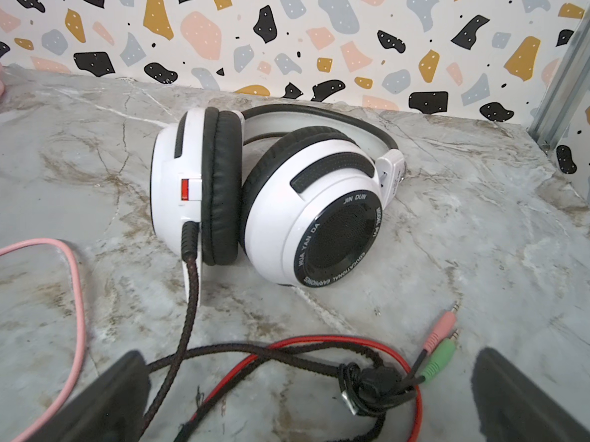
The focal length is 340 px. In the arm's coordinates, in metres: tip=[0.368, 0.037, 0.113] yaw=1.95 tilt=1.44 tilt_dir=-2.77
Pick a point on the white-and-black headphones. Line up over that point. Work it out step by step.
White-and-black headphones: pixel (280, 200)
Spot straight below the gripper: below the picture
Offset right in the picture ≈ -0.013 m
Offset up in the picture ≈ 0.091 m
Picture right, in the arm's axes = (cos(yaw), sin(yaw)) = (cos(1.95), sin(1.95)) = (-0.370, 0.929)
Picture up, in the arm's axes = (-sin(yaw), cos(yaw)) = (-0.929, -0.370)
Move = offset right × picture right + offset up × picture up = -0.013 × (-0.370, 0.929) + 0.091 × (-0.929, -0.370) = (-0.080, -0.046) m
Goal = tip + move = (0.368, 0.037) + (-0.080, -0.046) = (0.288, -0.009) m
Length of the move = √((-0.080)² + (-0.046)²) = 0.092 m
Already lined up (within 0.02 m)? 0.092 ≥ 0.02, so no
